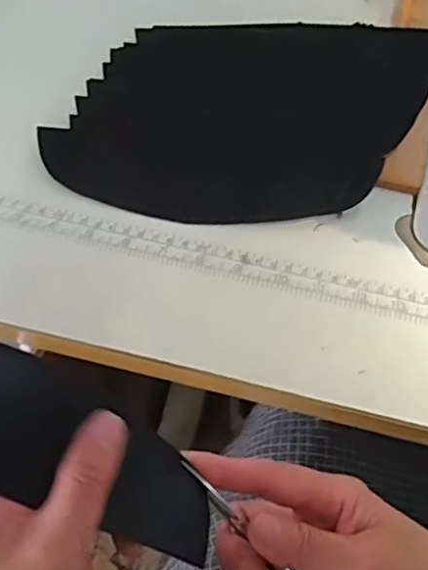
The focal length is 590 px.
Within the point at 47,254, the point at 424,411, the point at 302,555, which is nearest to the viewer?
the point at 302,555

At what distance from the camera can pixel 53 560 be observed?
232mm

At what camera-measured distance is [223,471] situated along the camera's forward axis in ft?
0.923

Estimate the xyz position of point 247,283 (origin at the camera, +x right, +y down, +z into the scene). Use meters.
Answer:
(0.022, -0.001, 0.379)

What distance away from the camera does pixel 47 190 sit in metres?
0.404

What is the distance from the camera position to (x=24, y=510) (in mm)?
240

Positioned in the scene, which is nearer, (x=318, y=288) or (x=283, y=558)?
(x=283, y=558)

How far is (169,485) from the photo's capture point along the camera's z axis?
274 millimetres

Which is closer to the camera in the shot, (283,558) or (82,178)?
(283,558)

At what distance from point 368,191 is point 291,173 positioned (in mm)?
53

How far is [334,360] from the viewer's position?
357 millimetres

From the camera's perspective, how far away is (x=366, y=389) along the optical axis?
35.1cm

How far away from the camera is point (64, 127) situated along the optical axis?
0.399 metres

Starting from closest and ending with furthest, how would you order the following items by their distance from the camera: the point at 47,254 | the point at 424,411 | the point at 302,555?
the point at 302,555 → the point at 424,411 → the point at 47,254

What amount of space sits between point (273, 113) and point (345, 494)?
0.245 m

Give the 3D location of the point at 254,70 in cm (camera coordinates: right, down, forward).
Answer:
(2.8, -14.8, 40.3)

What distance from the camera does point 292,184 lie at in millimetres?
388

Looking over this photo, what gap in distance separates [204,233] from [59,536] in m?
0.210

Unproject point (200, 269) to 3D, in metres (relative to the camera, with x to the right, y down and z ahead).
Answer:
(-0.008, -0.010, 0.384)

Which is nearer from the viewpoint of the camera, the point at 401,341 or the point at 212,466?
the point at 212,466

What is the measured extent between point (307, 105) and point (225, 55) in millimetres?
68

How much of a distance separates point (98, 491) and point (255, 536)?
0.077m

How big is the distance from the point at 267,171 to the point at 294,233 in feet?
0.150
